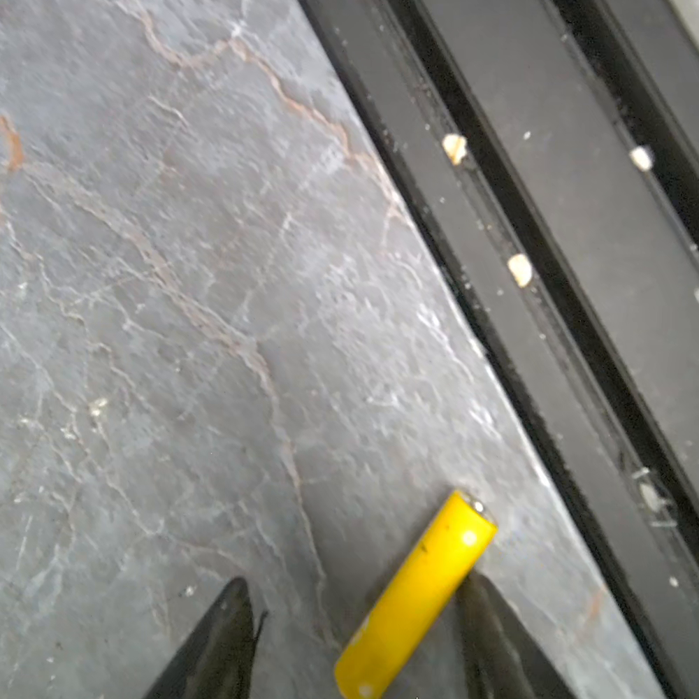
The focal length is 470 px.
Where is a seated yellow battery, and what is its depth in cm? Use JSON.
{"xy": [442, 560], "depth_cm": 9.2}
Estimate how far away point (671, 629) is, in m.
0.089
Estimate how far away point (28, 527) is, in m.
0.114
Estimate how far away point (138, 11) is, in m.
0.110
